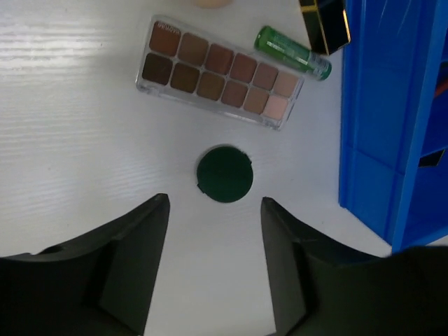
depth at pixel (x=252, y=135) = 25.0 cm.
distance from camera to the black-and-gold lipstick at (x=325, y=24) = 20.5 cm.
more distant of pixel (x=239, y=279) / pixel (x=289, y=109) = Pixel (x=239, y=279).
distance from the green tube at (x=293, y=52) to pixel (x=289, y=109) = 4.9 cm.
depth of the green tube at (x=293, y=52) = 21.3 cm.
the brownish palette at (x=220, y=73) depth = 21.3 cm.
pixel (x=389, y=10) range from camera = 18.8 cm.
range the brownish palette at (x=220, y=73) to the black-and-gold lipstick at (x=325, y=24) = 8.7 cm.
